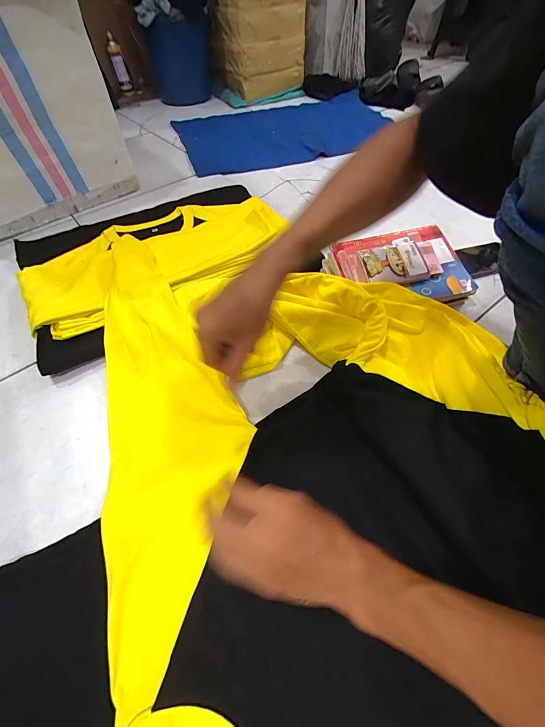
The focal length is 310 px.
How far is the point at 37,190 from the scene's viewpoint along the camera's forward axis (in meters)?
0.70

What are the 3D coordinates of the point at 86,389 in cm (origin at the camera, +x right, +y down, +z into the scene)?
(-27.5, 3.8, 46.2)

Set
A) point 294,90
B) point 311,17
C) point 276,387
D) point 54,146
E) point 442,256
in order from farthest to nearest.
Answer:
point 294,90, point 311,17, point 54,146, point 442,256, point 276,387

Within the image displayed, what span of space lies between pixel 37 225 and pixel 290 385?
2.448ft

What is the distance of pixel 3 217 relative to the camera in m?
0.69

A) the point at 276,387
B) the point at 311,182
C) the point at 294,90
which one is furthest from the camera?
the point at 294,90

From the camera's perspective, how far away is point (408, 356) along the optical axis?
0.45 m

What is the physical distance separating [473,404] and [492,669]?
0.738 feet

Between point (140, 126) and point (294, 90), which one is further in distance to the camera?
point (294, 90)

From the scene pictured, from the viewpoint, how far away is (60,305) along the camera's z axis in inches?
19.85

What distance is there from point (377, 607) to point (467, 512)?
14.3cm

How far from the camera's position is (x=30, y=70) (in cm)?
57.5

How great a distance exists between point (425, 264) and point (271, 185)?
1.833 feet

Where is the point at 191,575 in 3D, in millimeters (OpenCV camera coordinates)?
(-81, 212, 312)

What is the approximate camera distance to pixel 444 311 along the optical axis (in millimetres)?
447

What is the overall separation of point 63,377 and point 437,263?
636 millimetres

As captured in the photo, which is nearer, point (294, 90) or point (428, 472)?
point (428, 472)

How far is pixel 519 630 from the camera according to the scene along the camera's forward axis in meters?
0.19

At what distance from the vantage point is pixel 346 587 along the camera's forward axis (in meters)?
0.25

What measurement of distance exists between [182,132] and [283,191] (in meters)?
0.61

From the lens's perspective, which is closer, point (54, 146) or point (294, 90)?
point (54, 146)

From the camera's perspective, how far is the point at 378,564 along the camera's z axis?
25.1 cm

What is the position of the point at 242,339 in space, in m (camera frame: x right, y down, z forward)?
(-0.031, -0.025, 0.326)
